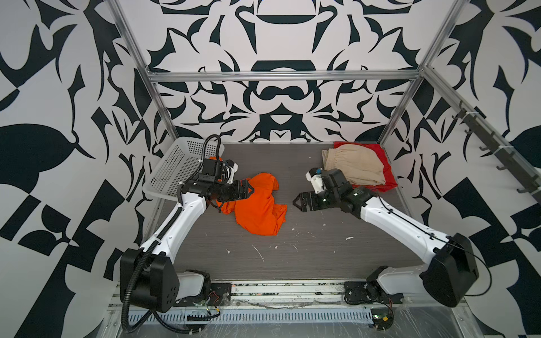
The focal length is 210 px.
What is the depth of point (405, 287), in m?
0.558
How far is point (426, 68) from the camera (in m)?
0.905
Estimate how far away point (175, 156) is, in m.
1.094
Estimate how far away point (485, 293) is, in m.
0.437
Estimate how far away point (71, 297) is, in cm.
59.5
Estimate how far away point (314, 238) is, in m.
0.893
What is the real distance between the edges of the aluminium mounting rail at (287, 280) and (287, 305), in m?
0.078
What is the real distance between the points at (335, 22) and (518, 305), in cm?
104.9
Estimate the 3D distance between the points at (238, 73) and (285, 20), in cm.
29.0
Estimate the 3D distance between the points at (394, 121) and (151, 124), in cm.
123.8
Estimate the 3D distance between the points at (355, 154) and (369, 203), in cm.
57.4
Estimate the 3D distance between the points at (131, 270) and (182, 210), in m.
0.149
